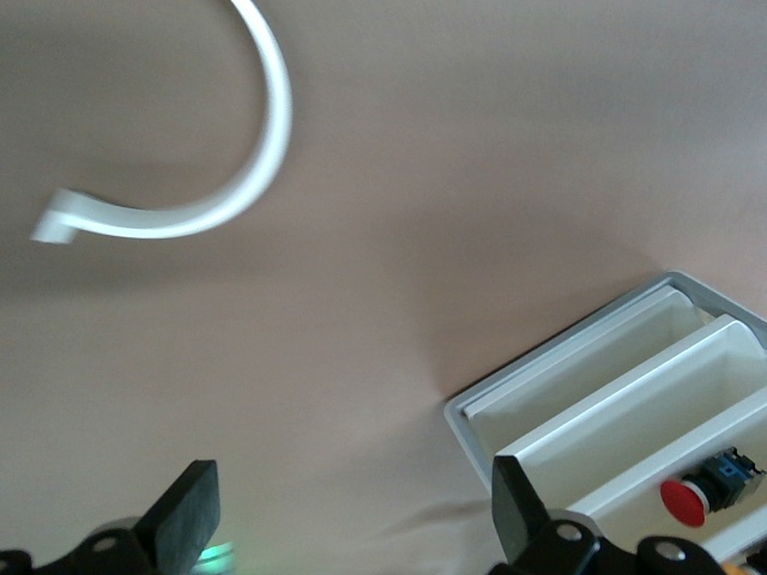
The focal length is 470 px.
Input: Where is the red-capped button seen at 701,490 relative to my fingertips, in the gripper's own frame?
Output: The TCP reaches the red-capped button seen at 701,490 after a tool-frame translation of 25.4 cm right, 10.8 cm down and 18.4 cm forward.
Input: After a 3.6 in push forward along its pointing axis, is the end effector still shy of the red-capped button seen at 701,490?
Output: yep
